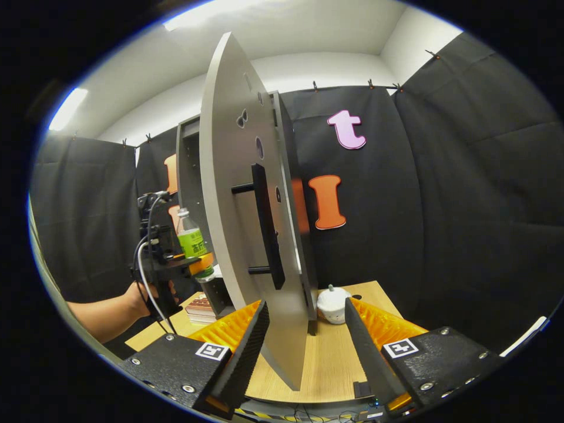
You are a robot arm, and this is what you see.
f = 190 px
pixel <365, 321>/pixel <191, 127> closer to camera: Pixel <365, 321>
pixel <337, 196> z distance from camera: 91.7 centimetres
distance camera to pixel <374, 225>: 88.5 centimetres
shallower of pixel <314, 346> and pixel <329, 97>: Pixel <314, 346>
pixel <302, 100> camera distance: 95.9 centimetres
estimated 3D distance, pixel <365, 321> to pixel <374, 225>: 90.1 centimetres
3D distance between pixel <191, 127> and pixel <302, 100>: 71.8 centimetres
